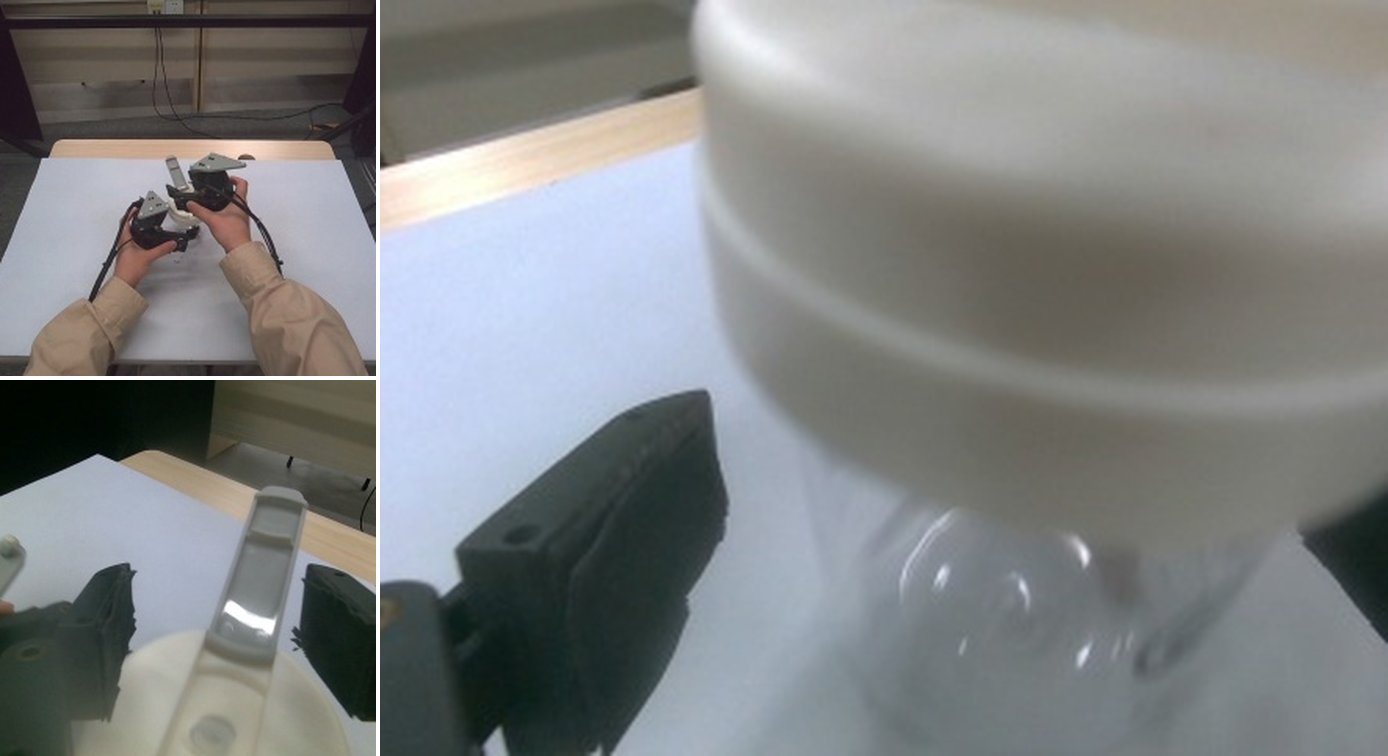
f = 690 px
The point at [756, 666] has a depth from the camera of 5.3in.
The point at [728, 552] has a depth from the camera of 6.0in.
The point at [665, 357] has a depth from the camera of 7.8in.
